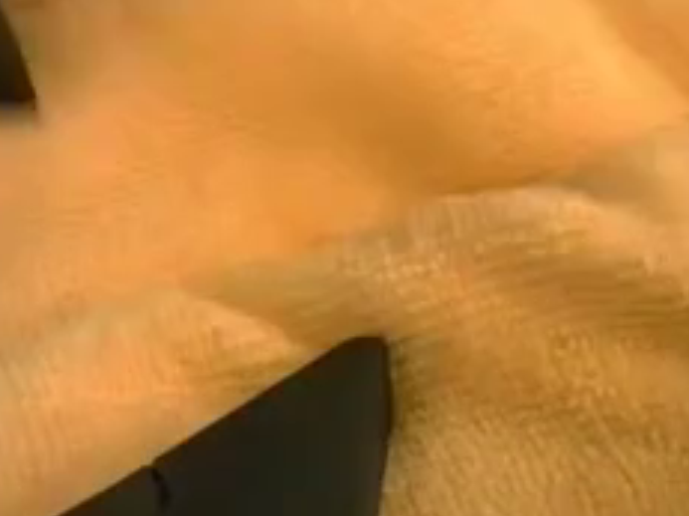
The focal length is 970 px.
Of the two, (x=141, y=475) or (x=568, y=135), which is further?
(x=568, y=135)

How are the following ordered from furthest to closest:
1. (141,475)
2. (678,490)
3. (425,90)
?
(425,90) → (678,490) → (141,475)

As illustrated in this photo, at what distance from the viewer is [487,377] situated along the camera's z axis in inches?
4.16

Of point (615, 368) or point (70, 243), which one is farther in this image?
point (70, 243)

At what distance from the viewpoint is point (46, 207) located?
0.132 m

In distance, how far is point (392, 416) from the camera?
0.347 feet

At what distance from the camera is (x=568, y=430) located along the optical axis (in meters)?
0.104

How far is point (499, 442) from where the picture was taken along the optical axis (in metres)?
0.105

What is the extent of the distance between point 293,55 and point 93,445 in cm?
5.3

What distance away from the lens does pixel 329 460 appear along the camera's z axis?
0.086m

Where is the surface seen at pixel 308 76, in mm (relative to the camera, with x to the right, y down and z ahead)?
(-4, -23, 128)

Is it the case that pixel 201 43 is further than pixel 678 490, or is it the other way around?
pixel 201 43

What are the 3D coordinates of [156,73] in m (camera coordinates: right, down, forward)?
(-0.023, -0.024, 0.134)

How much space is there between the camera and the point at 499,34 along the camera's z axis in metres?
0.123

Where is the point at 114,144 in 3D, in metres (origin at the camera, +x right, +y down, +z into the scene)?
(-0.028, -0.015, 0.133)

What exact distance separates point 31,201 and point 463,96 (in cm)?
5.6

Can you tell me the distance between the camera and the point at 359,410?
9.4 cm

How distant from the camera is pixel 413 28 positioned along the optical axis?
0.411 feet

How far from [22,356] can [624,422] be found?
2.61 inches

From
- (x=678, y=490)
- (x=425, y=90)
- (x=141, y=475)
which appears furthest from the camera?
(x=425, y=90)

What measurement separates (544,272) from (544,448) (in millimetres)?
19

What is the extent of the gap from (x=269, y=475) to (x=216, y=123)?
6.5 centimetres

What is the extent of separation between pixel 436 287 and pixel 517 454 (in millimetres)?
20
